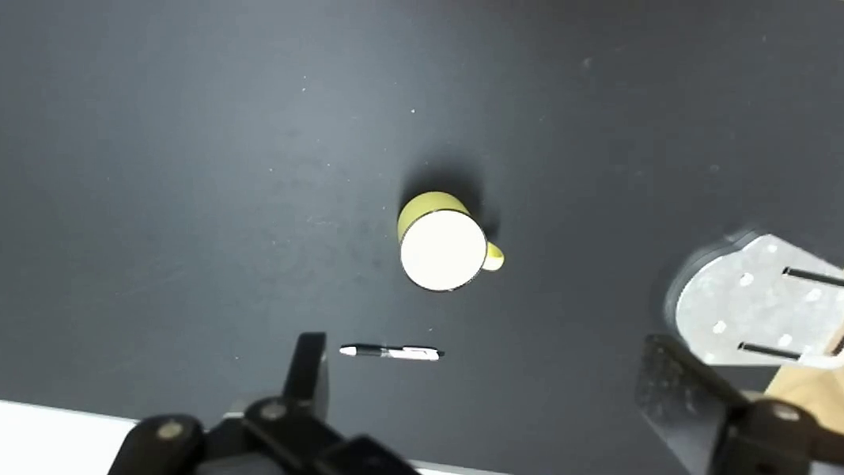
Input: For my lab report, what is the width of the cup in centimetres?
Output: 9.2
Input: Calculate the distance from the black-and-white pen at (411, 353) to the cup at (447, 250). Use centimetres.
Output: 20.1
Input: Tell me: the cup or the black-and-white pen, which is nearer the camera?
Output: cup
